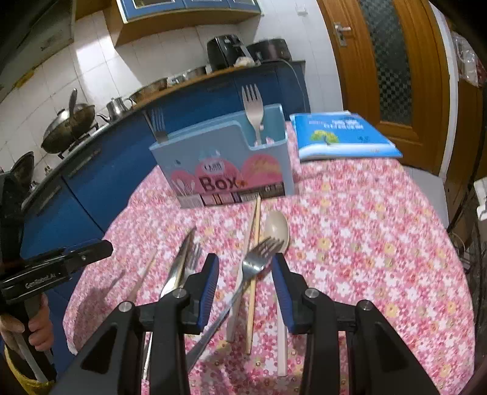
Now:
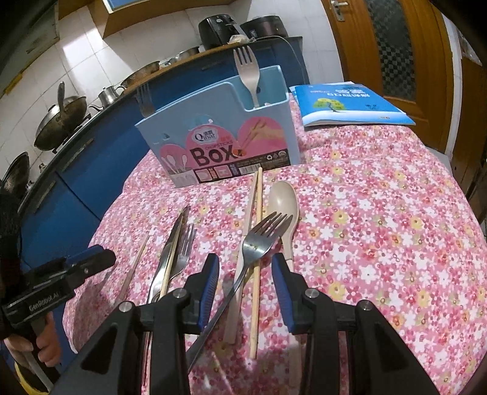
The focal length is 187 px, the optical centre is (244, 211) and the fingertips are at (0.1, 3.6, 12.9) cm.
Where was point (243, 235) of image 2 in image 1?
[243, 255]
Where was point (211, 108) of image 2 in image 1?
[220, 143]
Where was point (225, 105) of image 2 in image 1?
[232, 143]
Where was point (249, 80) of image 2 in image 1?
[254, 118]
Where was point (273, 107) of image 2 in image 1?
[273, 147]
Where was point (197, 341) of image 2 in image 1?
[199, 343]
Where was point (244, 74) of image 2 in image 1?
[250, 110]
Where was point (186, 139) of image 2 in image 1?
[196, 168]
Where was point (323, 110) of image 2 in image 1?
[318, 143]
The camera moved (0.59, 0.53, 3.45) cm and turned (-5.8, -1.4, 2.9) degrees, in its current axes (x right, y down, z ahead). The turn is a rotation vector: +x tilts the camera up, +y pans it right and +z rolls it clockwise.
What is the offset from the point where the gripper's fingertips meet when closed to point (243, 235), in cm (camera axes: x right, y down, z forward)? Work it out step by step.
Match in image 1: (243, 255)
Lens distortion: small
Corrected for the turn = (243, 255) rotated by (5.8, 1.4, -2.9) degrees = (249, 235)
Shift in x = 249 - 243 = 6 px, too small to triangulate
Depth by eye ≈ 16.1 cm
Right of the camera = (x - centre x) × depth / focal length = (243 - 244) × 16.1 / 187 = -0.1 cm
Down from the camera = (y - centre y) × depth / focal length = (235 - 211) × 16.1 / 187 = 2.1 cm
Offset = (right, down, depth) - fingertips = (-0.1, 2.1, 16.1) - (0.1, 3.6, 12.9) = (-0.2, -1.5, 3.2) cm
Is that point where the fingertips would close? no
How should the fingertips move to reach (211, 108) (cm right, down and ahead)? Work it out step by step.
Match in image 1: (220, 143)
Lens distortion: too large to triangulate
Depth by eye ≈ 16.6 cm
Right of the camera ≈ -3.3 cm
Down from the camera ≈ -10.4 cm
Offset = (right, down, depth) - fingertips = (-3.3, -10.4, 16.6) - (0.1, 3.6, 12.9) = (-3.4, -14.0, 3.7) cm
Is that point where the fingertips would close? no
